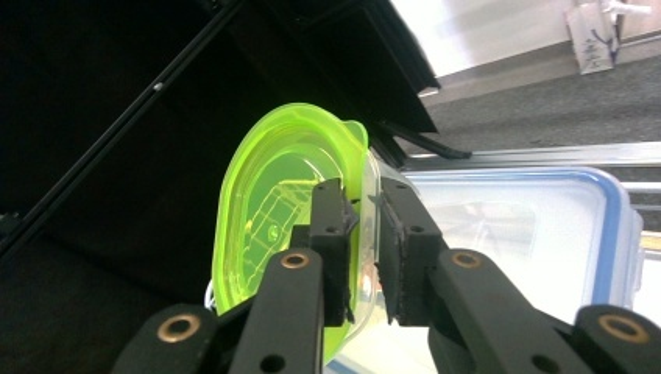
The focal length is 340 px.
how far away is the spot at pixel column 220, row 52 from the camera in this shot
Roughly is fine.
The range from the camera to the spot at pixel column 220, row 52 is 1.2 m.

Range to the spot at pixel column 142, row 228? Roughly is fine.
As far as I can tell, the spot at pixel column 142, row 228 is 1.1 m from the camera.

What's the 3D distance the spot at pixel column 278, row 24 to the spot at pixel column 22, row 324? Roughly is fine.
The spot at pixel column 278, row 24 and the spot at pixel column 22, row 324 sit about 1.2 m from each other.

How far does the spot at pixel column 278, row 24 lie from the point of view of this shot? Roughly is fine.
From the viewpoint of this photo, the spot at pixel column 278, row 24 is 1.3 m away.

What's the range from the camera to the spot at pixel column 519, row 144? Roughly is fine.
The spot at pixel column 519, row 144 sits 1.4 m from the camera.

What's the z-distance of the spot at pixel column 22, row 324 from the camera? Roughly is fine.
The range from the camera to the spot at pixel column 22, row 324 is 0.9 m.

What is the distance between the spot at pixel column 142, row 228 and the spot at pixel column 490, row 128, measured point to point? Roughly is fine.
A straight line from the spot at pixel column 142, row 228 to the spot at pixel column 490, row 128 would be 1.4 m long.

